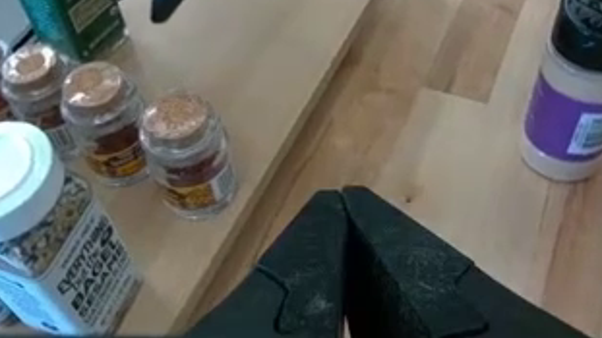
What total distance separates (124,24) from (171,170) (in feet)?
0.500

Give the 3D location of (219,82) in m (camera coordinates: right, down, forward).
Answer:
(-0.050, -0.054, 0.380)

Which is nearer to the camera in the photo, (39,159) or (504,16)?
(39,159)

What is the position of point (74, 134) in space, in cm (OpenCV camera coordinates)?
(-11.5, -1.8, 31.3)

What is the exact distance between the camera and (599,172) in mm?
374

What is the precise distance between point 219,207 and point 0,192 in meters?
0.130

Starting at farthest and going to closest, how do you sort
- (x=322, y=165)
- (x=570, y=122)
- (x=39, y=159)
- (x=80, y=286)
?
(x=322, y=165)
(x=570, y=122)
(x=80, y=286)
(x=39, y=159)

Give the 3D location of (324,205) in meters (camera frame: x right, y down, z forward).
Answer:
(0.003, 0.005, 0.096)

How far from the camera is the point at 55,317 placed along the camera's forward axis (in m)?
0.250

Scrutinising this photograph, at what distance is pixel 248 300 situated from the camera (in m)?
0.067

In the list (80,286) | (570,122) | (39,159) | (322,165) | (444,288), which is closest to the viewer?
(444,288)

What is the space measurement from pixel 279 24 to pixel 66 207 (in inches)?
8.70

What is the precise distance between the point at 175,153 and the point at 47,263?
7.9 centimetres

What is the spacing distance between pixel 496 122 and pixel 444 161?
0.153 ft

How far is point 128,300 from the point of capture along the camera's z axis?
0.291 meters

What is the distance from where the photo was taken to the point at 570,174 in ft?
1.193

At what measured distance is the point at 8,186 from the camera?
20.7cm

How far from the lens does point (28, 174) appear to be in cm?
21.0

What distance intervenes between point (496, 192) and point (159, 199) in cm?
19.2

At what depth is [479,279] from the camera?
0.238ft

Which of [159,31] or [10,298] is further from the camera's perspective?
[159,31]

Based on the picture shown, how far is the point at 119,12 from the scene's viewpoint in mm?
387

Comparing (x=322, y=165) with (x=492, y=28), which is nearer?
(x=322, y=165)
